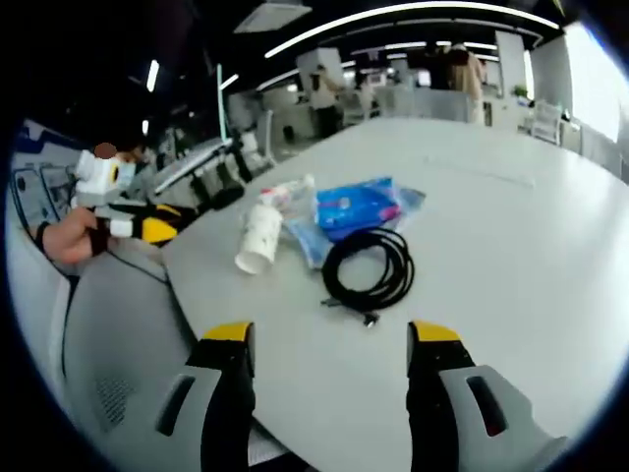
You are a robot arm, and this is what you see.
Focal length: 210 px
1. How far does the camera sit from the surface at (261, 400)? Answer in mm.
144
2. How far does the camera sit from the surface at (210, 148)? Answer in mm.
482
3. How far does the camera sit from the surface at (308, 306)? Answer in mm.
225
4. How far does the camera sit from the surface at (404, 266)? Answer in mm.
215
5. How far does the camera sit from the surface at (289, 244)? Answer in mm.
323
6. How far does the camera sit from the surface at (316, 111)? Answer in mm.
2954
